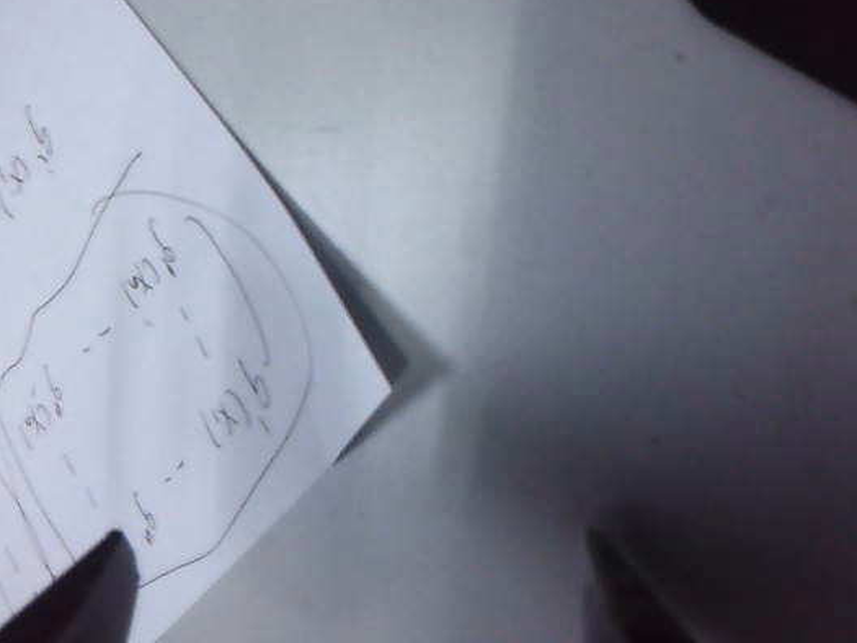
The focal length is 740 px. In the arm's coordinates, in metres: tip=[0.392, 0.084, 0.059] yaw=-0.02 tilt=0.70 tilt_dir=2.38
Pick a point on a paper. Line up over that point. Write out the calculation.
Paper: at (131, 353)
Spot straight below the gripper: (461, 468)
Error right in the image ≈ -0.080 m
Error up in the image ≈ 0.007 m
Image right, in the arm's axes = (cos(yaw), sin(yaw)) = (cos(-0.02), sin(-0.02)) = (1.000, -0.020)
Image up, in the arm's axes = (-sin(yaw), cos(yaw)) = (0.020, 1.000)
Move = error right · image right + error up · image up = -0.080 · (1.000, -0.020) + 0.007 · (0.020, 1.000) = (-0.080, 0.009) m
Goal = tip + move = (0.392, 0.084) + (-0.080, 0.009) = (0.312, 0.093) m
Length of the move = √((-0.080)² + 0.009²) = 0.081 m
Lined up before moving (within 0.02 m)? 0.081 ≥ 0.02, so no
